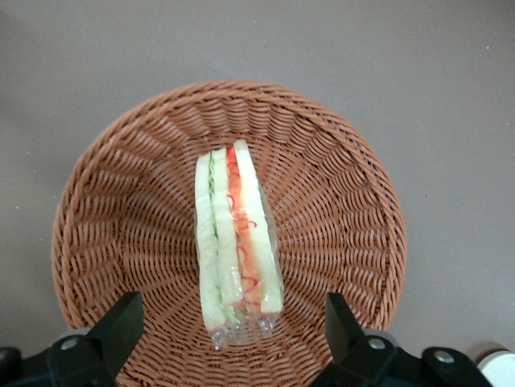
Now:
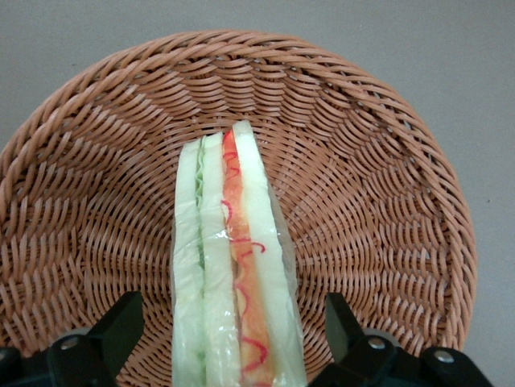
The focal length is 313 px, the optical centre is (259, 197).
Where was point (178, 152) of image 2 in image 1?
[194, 162]
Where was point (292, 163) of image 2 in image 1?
[277, 169]
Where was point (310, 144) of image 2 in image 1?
[290, 155]
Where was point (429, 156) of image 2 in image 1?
[371, 164]
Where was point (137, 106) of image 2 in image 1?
[166, 130]
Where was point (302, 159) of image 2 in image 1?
[284, 166]
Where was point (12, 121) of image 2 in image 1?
[71, 140]
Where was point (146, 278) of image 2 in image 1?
[169, 255]
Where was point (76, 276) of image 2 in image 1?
[117, 255]
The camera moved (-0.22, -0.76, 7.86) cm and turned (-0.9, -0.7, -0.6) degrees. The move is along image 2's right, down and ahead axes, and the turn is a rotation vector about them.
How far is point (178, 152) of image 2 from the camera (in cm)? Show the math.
In image 1: (194, 162)
Lens distortion: small
Corrected for the turn = (194, 162) rotated by (0.9, 0.7, 0.6) degrees = (198, 156)
Disparity in x = 198 - 178 = 20 px
Pixels from centre = 198 - 259 = -61 px
Depth = (focal length * move right - pixels from centre * move ahead) / disparity = (313 * (-0.22) - (-61) * 7.86) / 20 = (-68.86 - (-479.46)) / 20 = 410.6 / 20 = 20.5 cm
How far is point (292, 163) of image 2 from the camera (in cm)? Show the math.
In image 1: (277, 169)
Lens distortion: small
Corrected for the turn = (277, 169) rotated by (0.9, 0.7, 0.6) degrees = (281, 164)
Disparity in x = 281 - 292 = -11 px
Pixels from centre = 281 - 259 = 22 px
Depth = (focal length * move right - pixels from centre * move ahead) / disparity = (313 * (-0.22) - 22 * 7.86) / (-11) = (-68.86 - 172.92) / (-11) = -241.78 / (-11) = 22.0 cm
